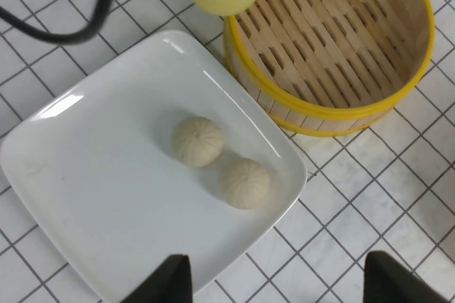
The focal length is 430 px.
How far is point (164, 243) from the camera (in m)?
0.43
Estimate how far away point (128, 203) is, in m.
0.44
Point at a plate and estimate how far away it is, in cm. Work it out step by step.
Location: (126, 207)
Endpoints: (58, 248), (248, 94)
Size in the image = sqrt((248 - 58)^2 + (248 - 94)^2) = 245 px
Physical size: about 24.3 cm
Distance from the camera = focal length * physical size / size in the image = 430 * 24.3 / 245 = 42.6 cm
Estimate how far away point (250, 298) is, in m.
0.43
